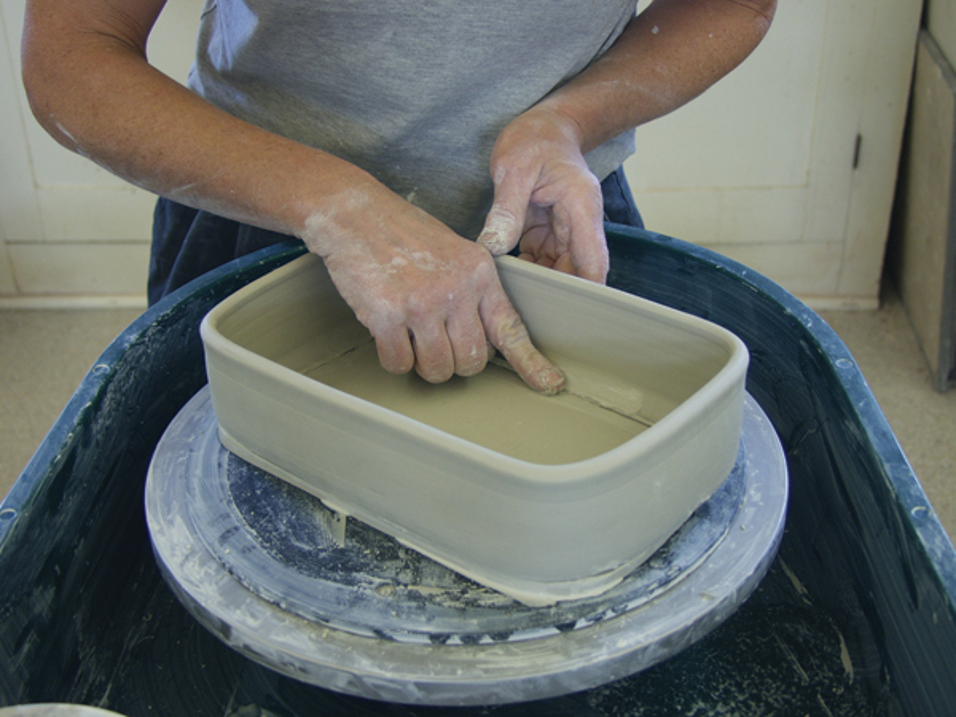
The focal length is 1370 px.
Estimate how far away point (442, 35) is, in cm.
82.0
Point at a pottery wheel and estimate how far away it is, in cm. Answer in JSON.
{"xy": [424, 604], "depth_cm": 71.1}
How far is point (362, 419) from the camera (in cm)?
70.2
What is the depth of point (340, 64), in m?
0.833
